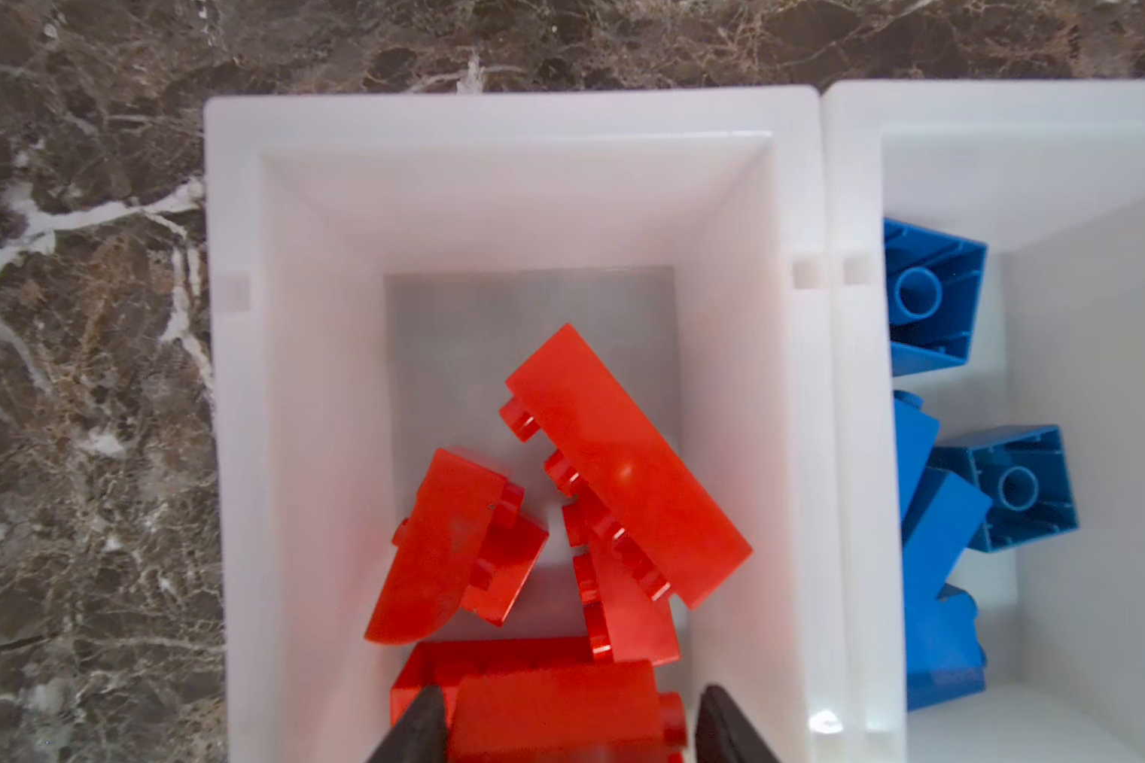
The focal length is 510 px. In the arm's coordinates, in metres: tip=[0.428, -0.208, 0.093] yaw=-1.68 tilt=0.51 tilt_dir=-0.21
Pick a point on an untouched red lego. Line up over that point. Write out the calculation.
Untouched red lego: at (615, 466)
Where the gripper would land: (565, 719)
Error right in the image ≈ 0.012 m
Error up in the image ≈ 0.043 m
Image right, in the arm's axes = (cos(yaw), sin(yaw)) = (cos(-1.68), sin(-1.68)) = (-0.109, -0.994)
Image up, in the arm's axes = (-sin(yaw), cos(yaw)) = (0.994, -0.109)
Move = error right × image right + error up × image up = 0.012 × (-0.109, -0.994) + 0.043 × (0.994, -0.109) = (0.041, -0.017) m
Goal = tip + move = (0.428, -0.208) + (0.041, -0.017) = (0.469, -0.225) m
Length of the move = √(0.041² + (-0.017)²) = 0.044 m
Lined up before moving (within 0.02 m)? 0.044 ≥ 0.02, so no
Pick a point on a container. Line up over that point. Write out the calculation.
Container: at (419, 227)
Where the gripper would land: (565, 719)
Error right in the image ≈ -0.035 m
Error up in the image ≈ 0.101 m
Image right, in the arm's axes = (cos(yaw), sin(yaw)) = (cos(-1.68), sin(-1.68)) = (-0.109, -0.994)
Image up, in the arm's axes = (-sin(yaw), cos(yaw)) = (0.994, -0.109)
Move = error right × image right + error up × image up = -0.035 × (-0.109, -0.994) + 0.101 × (0.994, -0.109) = (0.104, 0.024) m
Goal = tip + move = (0.428, -0.208) + (0.104, 0.024) = (0.532, -0.184) m
Length of the move = √(0.104² + 0.024²) = 0.107 m
Lined up before moving (within 0.02 m)? 0.107 ≥ 0.02, so no
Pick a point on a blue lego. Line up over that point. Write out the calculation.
Blue lego: at (1006, 459)
Where the gripper would land: (565, 719)
Error right in the image ≈ 0.146 m
Error up in the image ≈ 0.042 m
Image right, in the arm's axes = (cos(yaw), sin(yaw)) = (cos(-1.68), sin(-1.68)) = (-0.109, -0.994)
Image up, in the arm's axes = (-sin(yaw), cos(yaw)) = (0.994, -0.109)
Move = error right × image right + error up × image up = 0.146 × (-0.109, -0.994) + 0.042 × (0.994, -0.109) = (0.026, -0.150) m
Goal = tip + move = (0.428, -0.208) + (0.026, -0.150) = (0.454, -0.358) m
Length of the move = √(0.026² + (-0.150)²) = 0.152 m
Lined up before moving (within 0.02 m)? 0.152 ≥ 0.02, so no
